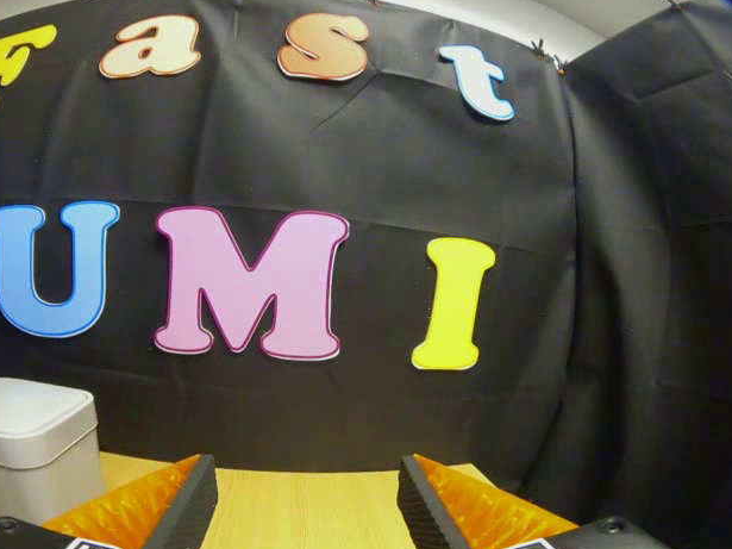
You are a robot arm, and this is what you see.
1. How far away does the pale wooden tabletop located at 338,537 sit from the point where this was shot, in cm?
52.3
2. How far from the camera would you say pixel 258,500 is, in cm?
61.1
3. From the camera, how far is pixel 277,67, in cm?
73.4
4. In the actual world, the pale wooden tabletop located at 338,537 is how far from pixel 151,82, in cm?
108.6
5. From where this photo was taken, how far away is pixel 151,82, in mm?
630
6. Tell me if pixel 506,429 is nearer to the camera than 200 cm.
yes
